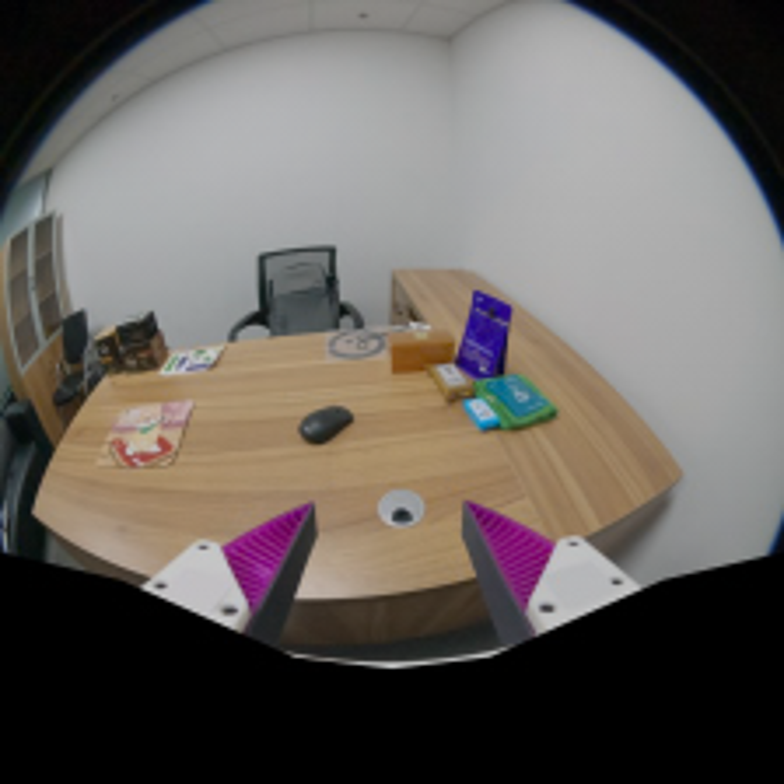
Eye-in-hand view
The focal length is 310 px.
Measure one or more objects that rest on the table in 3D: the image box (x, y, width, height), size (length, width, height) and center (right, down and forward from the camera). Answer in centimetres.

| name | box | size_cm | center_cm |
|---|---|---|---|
| black computer mouse | [298, 406, 56, 38] | [9.9, 5.2, 3.1] | [-12.1, 6.2, 55.6] |

